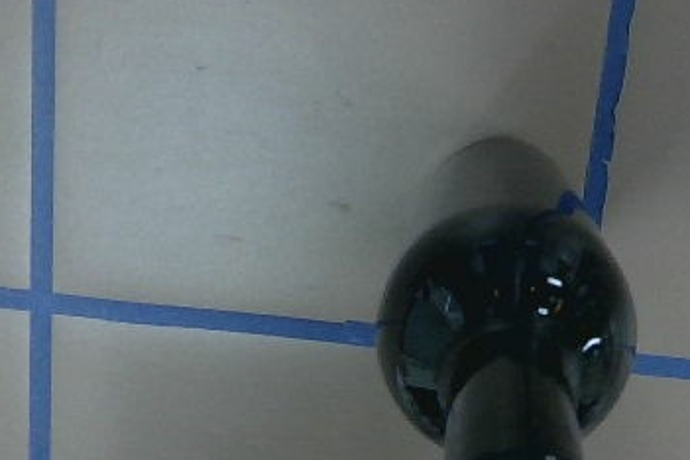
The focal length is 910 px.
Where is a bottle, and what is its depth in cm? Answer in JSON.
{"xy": [508, 325], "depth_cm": 21.8}
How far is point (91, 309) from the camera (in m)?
0.411
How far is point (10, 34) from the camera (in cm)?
38.5
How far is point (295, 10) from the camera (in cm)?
38.0
